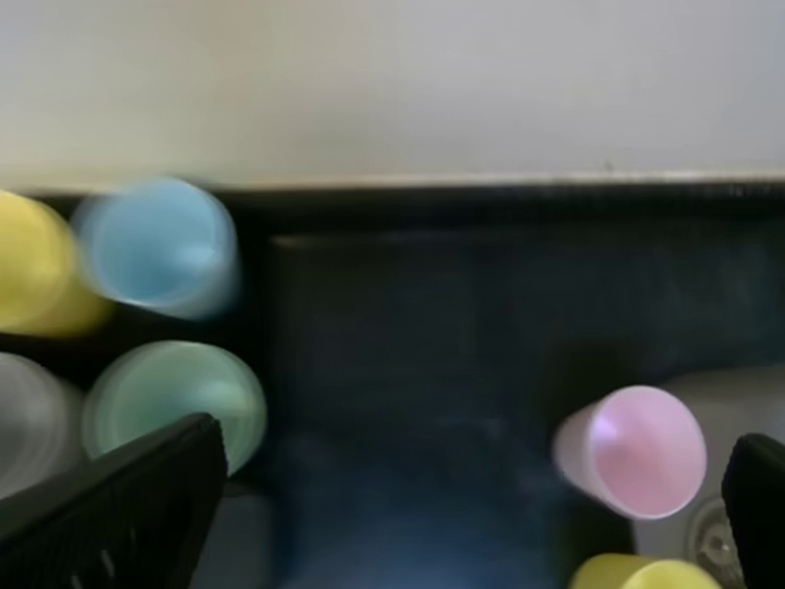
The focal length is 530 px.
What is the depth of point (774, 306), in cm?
50.2
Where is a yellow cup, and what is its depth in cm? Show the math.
Location: (10, 288)
Edges: (22, 197), (22, 332)
Span in pixels = 332 - 197 = 135 px
Actual span: about 7.7 cm
Depth = focal length * actual span / span in pixels = 530 * 7.7 / 135 = 30.2 cm
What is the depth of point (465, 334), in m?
0.426
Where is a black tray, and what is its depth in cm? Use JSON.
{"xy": [453, 310], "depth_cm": 43.1}
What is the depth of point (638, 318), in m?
0.466
